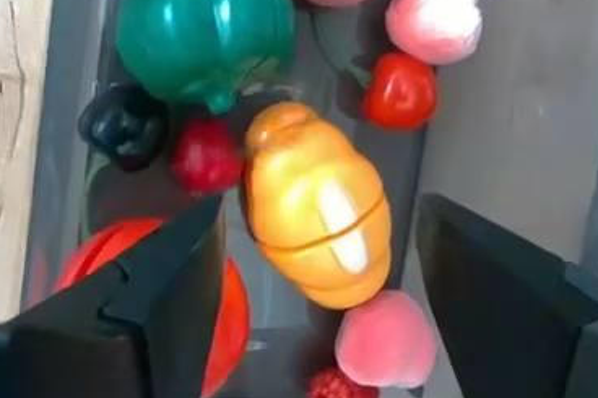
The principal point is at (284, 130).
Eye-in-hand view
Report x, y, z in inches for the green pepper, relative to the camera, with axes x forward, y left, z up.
(5.2, 0.8, 1.3)
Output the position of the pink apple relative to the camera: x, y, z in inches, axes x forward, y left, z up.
(6.5, -1.9, 1.5)
